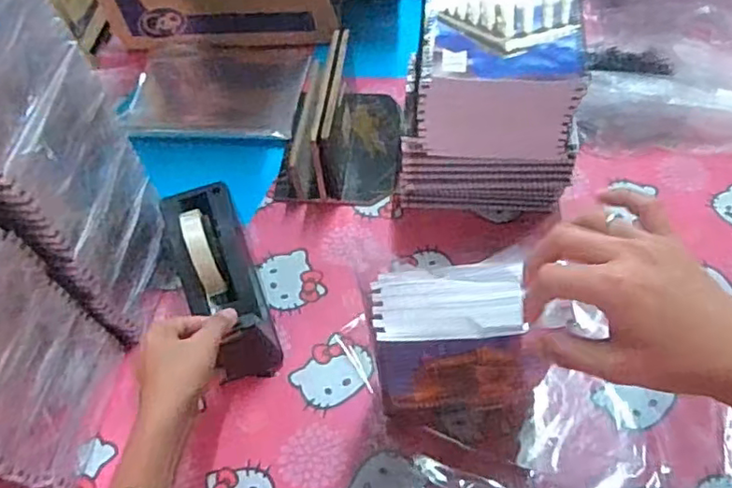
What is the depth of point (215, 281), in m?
0.617
